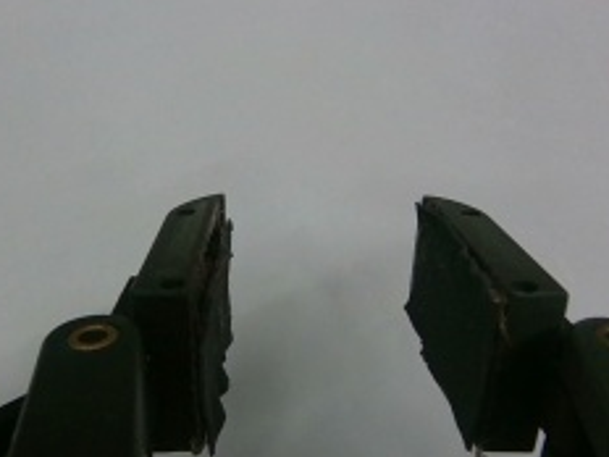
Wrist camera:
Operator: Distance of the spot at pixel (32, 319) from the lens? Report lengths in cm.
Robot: 15.1 cm.
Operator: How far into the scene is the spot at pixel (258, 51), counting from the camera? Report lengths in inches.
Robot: It's about 8.7 in away.
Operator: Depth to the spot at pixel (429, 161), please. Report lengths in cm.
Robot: It's 19.3 cm away.
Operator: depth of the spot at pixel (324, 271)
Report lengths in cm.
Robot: 16.6 cm from the camera.
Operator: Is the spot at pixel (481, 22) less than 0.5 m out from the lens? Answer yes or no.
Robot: yes
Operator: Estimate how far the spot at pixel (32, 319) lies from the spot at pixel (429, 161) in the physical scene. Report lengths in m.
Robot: My estimate is 0.131 m.
